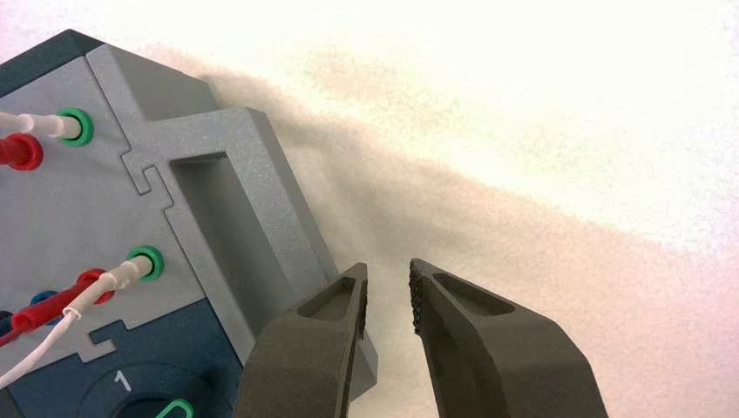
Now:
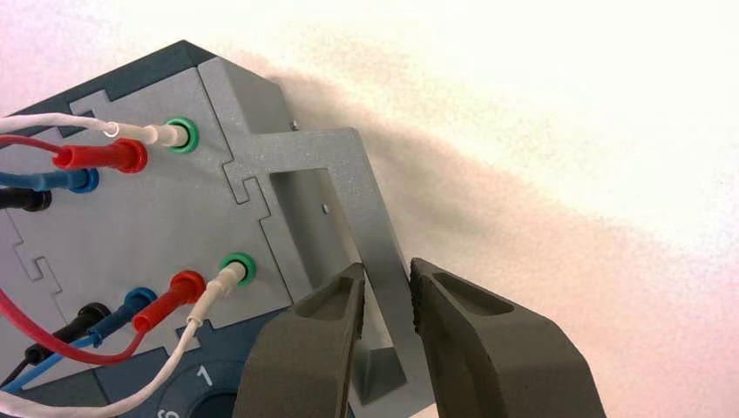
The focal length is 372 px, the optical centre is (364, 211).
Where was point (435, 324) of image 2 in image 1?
on the gripper
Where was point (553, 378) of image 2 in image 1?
on the gripper
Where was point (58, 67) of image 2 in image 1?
hidden
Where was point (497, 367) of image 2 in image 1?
on the gripper
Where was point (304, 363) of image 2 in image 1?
on the gripper
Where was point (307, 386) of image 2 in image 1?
on the gripper
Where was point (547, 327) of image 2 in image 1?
on the gripper
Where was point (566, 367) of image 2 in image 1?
on the gripper
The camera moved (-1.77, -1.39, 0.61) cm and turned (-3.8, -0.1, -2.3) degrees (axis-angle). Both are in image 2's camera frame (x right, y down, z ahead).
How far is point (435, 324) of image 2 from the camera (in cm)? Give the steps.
In image 1: it moves with the camera, so can't triangulate
Depth by eye: about 11.2 cm
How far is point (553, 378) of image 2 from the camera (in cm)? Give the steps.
In image 1: it moves with the camera, so can't triangulate
Depth by eye: about 7.0 cm
